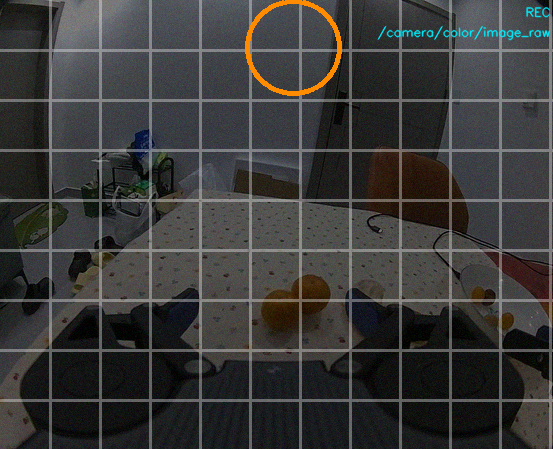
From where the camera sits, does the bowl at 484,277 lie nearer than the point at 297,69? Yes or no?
yes

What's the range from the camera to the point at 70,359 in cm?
about 4.9cm

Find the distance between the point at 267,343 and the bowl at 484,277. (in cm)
about 37.8cm

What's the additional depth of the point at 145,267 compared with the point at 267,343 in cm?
about 6.3cm

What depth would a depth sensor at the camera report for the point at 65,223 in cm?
about 162.3cm

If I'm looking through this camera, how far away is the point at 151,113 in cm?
about 161.5cm

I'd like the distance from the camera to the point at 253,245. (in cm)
about 37.6cm

